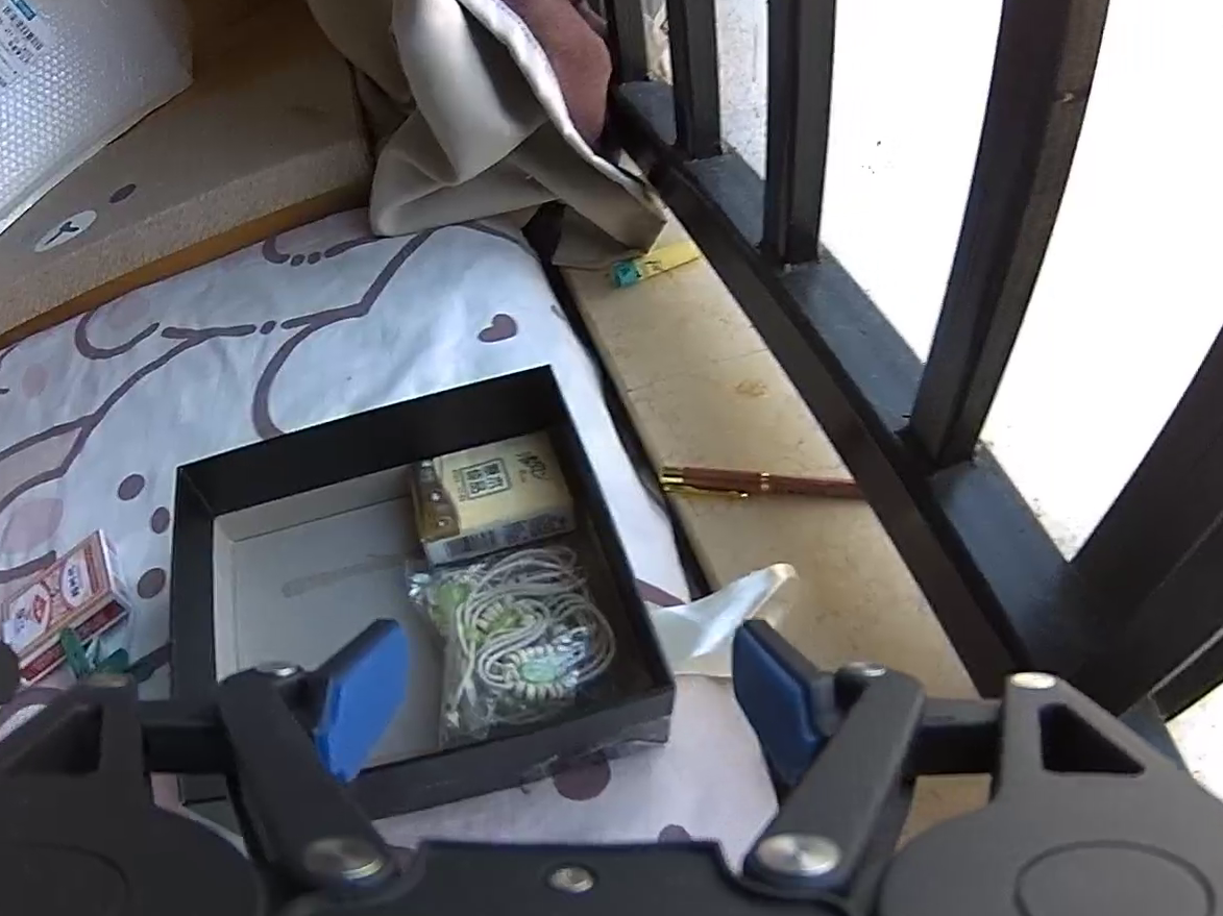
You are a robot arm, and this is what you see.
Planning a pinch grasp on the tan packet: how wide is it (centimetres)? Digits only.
7.5
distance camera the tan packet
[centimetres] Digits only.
37.0
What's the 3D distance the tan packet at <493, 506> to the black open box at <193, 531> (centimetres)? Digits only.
15.1
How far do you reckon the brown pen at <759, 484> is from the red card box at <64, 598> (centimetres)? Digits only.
41.2
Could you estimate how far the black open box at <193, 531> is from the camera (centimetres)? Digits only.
34.7
